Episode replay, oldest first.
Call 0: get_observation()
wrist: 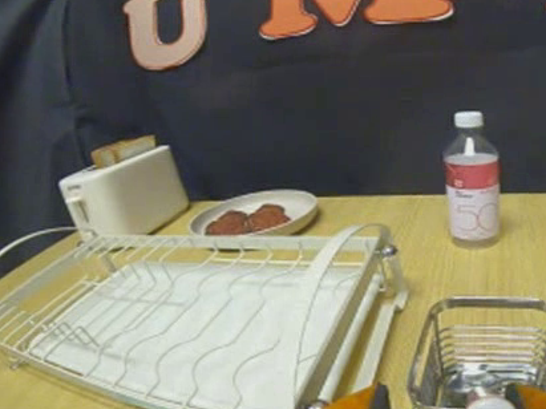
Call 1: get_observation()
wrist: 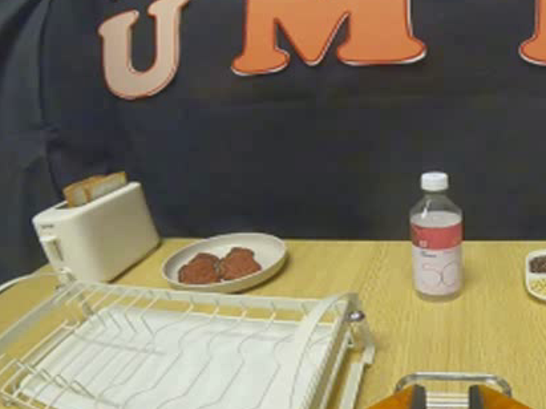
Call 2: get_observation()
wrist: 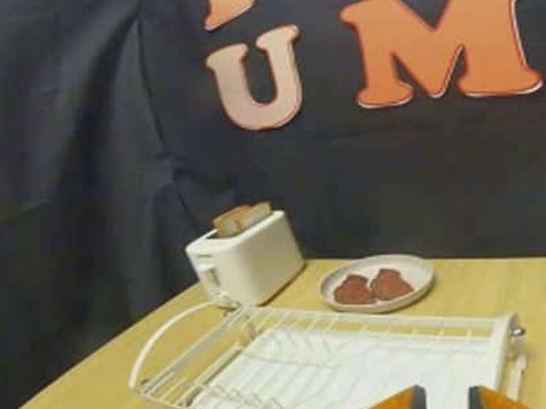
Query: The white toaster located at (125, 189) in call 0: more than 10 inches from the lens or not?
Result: yes
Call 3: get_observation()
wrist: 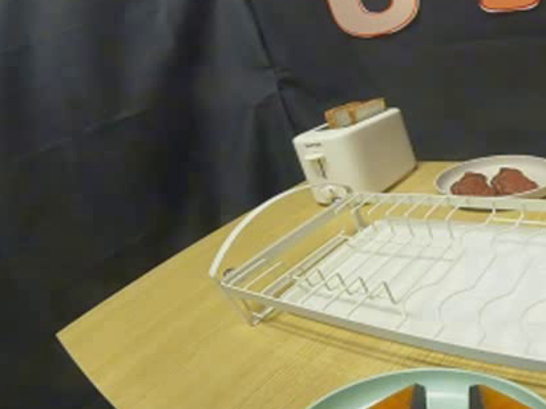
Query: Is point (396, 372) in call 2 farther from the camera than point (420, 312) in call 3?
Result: yes
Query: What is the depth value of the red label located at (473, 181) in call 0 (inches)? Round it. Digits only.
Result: 17
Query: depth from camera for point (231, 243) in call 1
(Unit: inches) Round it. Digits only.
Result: 31
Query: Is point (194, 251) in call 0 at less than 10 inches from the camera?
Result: no
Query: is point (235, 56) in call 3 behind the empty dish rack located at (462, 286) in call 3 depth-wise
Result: yes
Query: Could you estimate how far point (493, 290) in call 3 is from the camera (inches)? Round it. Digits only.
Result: 15
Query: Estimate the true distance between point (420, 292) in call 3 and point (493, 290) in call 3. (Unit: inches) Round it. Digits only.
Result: 3
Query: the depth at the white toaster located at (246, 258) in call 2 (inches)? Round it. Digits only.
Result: 30
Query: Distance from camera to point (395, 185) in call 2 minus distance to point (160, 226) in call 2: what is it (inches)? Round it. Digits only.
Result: -17
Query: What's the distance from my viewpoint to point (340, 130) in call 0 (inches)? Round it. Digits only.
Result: 32
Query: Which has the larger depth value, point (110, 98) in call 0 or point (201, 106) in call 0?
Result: point (110, 98) in call 0
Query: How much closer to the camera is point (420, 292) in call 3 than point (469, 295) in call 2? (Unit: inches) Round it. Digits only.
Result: 7
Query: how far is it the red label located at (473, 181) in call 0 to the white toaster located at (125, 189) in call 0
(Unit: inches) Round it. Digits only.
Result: 21
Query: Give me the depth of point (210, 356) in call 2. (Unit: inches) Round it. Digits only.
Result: 25
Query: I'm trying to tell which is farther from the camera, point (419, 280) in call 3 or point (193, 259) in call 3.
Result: point (193, 259) in call 3
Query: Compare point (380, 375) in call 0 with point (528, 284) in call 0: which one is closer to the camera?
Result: point (380, 375) in call 0
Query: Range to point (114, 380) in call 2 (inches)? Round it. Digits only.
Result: 25
